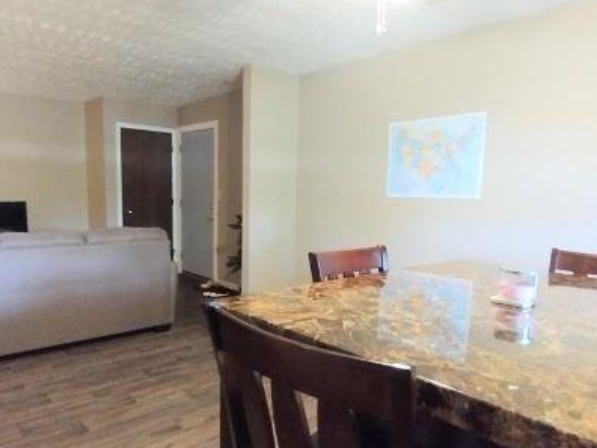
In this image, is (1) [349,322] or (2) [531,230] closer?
(1) [349,322]

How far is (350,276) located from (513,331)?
0.81 m

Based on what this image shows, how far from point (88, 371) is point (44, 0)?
2332mm

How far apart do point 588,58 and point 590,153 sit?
0.55 metres

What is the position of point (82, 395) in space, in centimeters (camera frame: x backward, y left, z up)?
(-246, 124, -99)

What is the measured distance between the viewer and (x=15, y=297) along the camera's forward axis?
2846mm

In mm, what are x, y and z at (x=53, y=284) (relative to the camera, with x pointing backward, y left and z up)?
(-2983, 1677, -416)

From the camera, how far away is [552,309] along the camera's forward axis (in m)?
1.30

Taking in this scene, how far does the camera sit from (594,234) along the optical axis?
274cm

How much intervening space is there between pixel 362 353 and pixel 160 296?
9.74ft

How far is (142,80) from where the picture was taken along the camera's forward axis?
478 cm

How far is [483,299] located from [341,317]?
1.80ft

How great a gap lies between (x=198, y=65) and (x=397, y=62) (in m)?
1.78

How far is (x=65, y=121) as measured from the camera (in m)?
5.80

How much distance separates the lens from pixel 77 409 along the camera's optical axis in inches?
90.9

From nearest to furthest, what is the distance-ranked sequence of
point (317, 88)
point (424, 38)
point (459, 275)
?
point (459, 275), point (424, 38), point (317, 88)

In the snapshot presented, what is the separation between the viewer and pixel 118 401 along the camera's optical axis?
2.41m

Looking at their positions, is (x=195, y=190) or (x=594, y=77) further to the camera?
(x=195, y=190)

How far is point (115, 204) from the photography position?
5668 millimetres

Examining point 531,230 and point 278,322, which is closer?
point 278,322

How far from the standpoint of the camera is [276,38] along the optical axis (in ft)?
11.4

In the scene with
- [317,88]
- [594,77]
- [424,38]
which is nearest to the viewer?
[594,77]

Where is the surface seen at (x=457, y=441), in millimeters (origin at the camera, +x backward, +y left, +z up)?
(-838, -300, -412)
